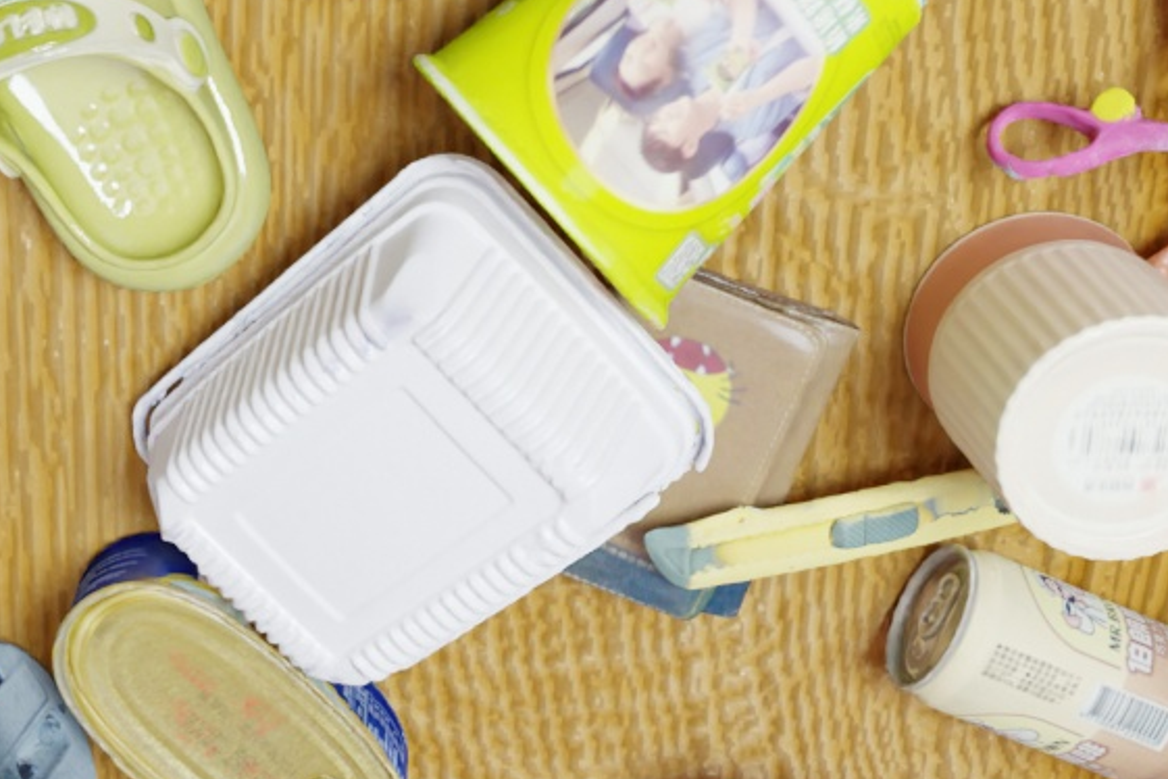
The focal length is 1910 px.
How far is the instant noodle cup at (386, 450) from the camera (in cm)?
61.8
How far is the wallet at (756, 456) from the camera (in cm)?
65.6
